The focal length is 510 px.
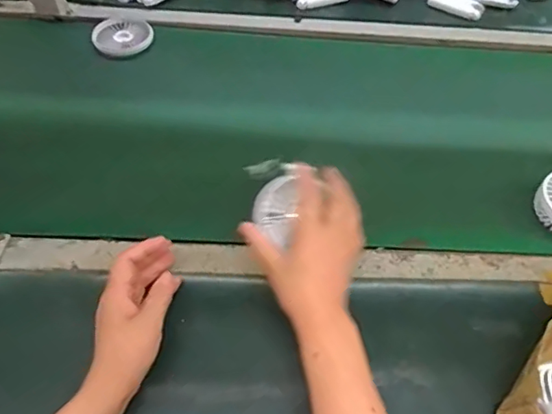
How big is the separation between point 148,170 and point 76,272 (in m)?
0.153

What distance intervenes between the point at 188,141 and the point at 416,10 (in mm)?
473

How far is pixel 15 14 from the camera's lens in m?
0.811

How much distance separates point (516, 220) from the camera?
2.172 feet

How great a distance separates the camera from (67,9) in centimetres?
80.3

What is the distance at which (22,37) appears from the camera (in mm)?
780

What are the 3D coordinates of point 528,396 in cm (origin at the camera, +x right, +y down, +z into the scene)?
(22.8, 16.9, 45.4)

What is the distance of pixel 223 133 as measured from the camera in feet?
2.239

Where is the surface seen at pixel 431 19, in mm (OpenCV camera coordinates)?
(265, -321, 839)

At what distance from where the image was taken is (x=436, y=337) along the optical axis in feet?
1.667

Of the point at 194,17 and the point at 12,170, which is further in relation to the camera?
the point at 194,17

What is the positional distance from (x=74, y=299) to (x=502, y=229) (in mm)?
530

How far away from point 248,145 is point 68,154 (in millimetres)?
225

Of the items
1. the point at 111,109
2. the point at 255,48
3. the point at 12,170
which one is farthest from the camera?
the point at 255,48

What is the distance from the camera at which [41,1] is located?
2.592ft

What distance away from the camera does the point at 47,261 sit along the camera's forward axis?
56.7 cm

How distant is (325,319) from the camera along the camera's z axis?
454mm

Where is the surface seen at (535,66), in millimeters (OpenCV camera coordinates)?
(417, -226, 784)

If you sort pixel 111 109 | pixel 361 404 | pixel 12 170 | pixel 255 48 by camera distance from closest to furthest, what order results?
1. pixel 361 404
2. pixel 12 170
3. pixel 111 109
4. pixel 255 48

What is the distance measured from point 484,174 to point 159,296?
1.513 feet

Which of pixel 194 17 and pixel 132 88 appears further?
pixel 194 17

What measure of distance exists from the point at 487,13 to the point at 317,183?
1.780 ft

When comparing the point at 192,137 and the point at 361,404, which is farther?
the point at 192,137
